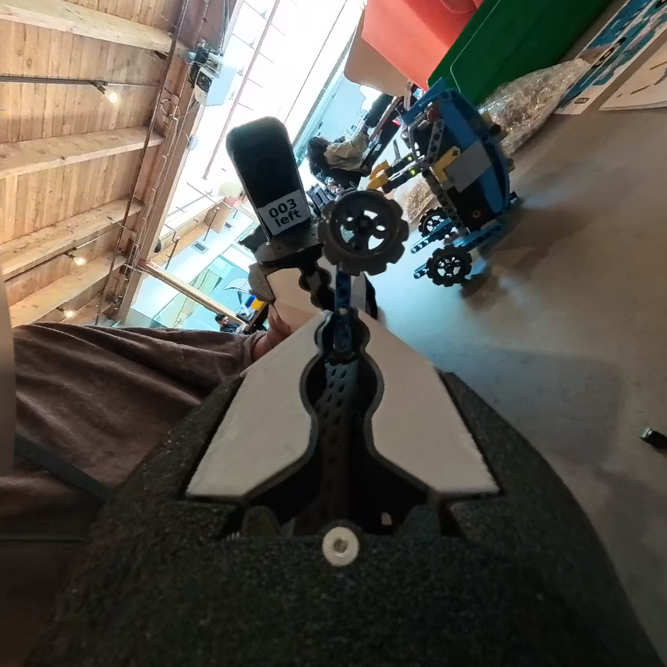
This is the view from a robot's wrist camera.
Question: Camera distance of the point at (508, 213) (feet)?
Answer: 1.0

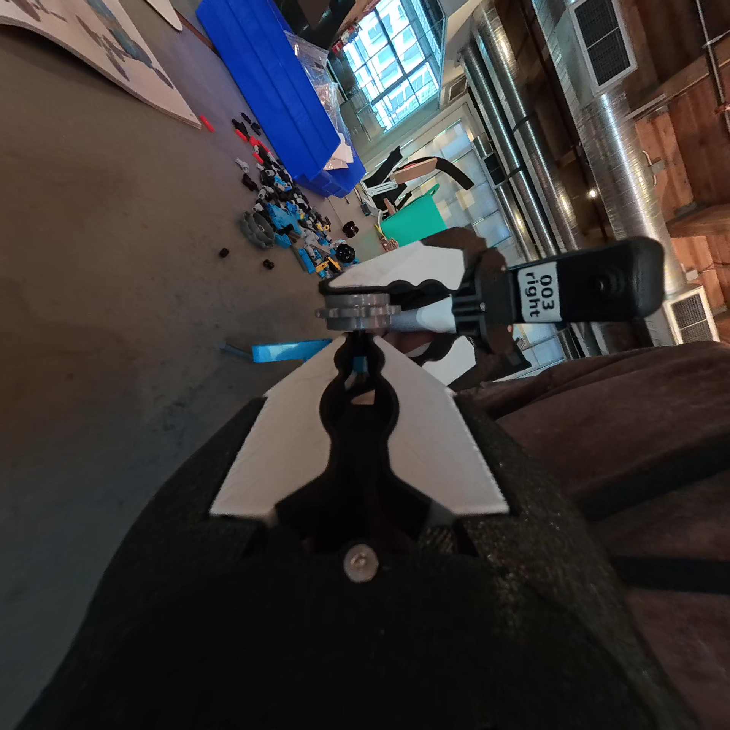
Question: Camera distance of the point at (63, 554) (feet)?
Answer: 0.3

